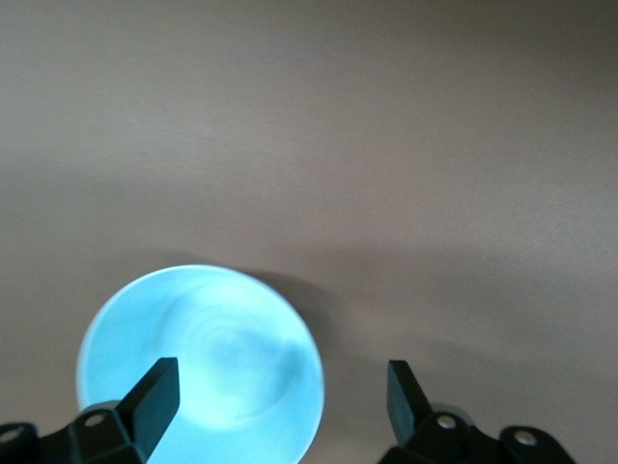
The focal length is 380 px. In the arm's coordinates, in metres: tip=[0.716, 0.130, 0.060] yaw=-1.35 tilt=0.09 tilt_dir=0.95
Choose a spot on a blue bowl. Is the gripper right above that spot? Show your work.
Blue bowl: pixel (249, 364)
Spot straight below the gripper: (296, 335)
Gap right in the picture ≈ -0.029 m
Gap up in the picture ≈ -0.019 m
Picture right, in the arm's axes = (cos(yaw), sin(yaw)) = (cos(-1.35), sin(-1.35)) = (0.219, -0.976)
Picture up, in the arm's axes = (-sin(yaw), cos(yaw)) = (0.976, 0.219)
Move = gap right × picture right + gap up × picture up = -0.029 × (0.219, -0.976) + (-0.019) × (0.976, 0.219) = (-0.025, 0.024) m
Goal = tip + move = (0.716, 0.130) + (-0.025, 0.024) = (0.691, 0.154) m
Distance to move = √((-0.025)² + 0.024²) = 0.035 m
Lined up (within 0.02 m)? 0.035 ≥ 0.02, so no
